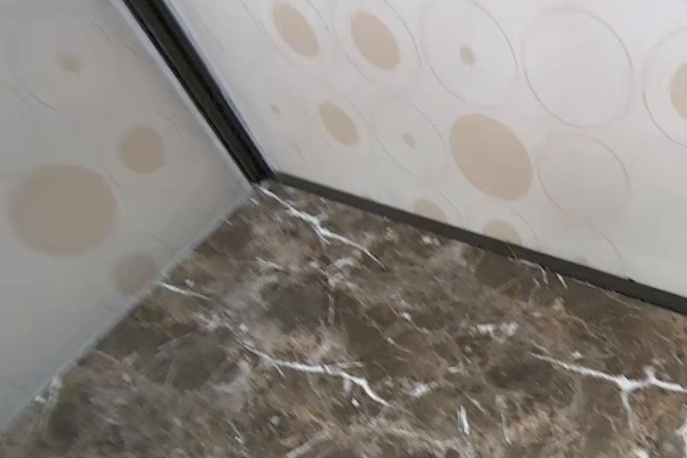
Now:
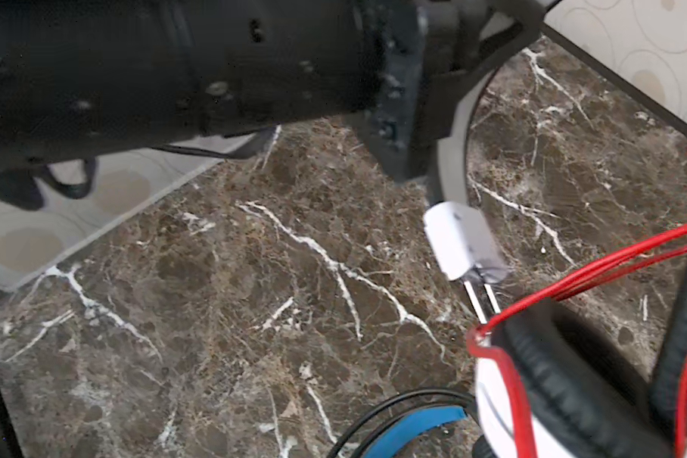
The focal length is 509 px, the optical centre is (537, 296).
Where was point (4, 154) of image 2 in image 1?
moved
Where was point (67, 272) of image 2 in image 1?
out of view
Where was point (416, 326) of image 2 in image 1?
out of view
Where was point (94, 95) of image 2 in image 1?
moved
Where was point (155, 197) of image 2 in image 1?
out of view
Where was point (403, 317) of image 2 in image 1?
out of view
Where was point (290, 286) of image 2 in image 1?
out of view
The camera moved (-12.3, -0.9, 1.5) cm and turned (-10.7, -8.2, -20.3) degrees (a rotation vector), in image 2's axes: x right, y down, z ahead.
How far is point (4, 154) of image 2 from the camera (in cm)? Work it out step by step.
In image 1: it moved, so can't triangulate
Estimated depth ≈ 12.7 cm
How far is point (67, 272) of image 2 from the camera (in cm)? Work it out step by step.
In image 1: out of view, so can't triangulate
Estimated depth ≈ 54.9 cm
